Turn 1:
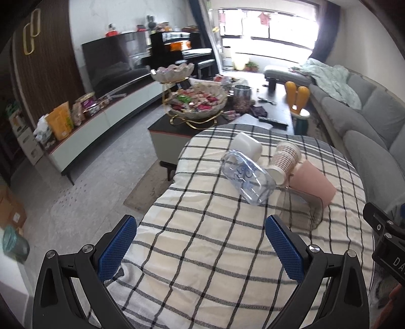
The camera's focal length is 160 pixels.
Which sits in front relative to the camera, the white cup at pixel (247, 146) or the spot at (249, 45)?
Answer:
the white cup at pixel (247, 146)
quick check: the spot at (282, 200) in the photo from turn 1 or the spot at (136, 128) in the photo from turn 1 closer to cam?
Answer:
the spot at (282, 200) in the photo from turn 1
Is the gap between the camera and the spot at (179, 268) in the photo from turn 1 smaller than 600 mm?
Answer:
yes
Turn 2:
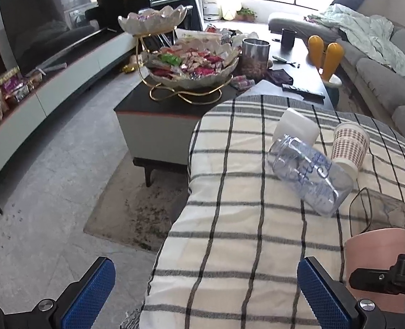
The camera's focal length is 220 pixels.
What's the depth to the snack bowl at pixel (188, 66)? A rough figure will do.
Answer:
623 mm
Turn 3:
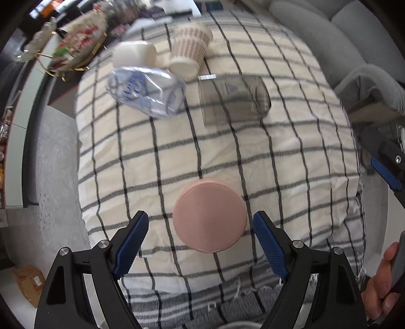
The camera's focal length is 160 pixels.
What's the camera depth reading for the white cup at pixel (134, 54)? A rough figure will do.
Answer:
189 mm
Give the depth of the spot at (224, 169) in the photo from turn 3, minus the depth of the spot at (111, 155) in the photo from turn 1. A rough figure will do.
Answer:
-1085 mm
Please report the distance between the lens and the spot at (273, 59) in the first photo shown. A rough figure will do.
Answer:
3197 mm
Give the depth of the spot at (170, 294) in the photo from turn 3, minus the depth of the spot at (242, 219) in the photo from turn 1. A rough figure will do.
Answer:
-87 mm
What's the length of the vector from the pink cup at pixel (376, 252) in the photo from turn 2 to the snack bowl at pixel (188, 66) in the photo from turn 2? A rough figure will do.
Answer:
640 mm
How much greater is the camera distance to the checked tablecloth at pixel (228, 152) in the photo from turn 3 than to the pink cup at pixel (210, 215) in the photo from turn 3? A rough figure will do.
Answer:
111 mm
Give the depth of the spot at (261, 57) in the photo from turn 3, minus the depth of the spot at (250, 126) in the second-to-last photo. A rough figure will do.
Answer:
-176 mm
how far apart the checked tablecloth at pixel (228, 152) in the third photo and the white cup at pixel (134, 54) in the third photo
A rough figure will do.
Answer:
230 mm
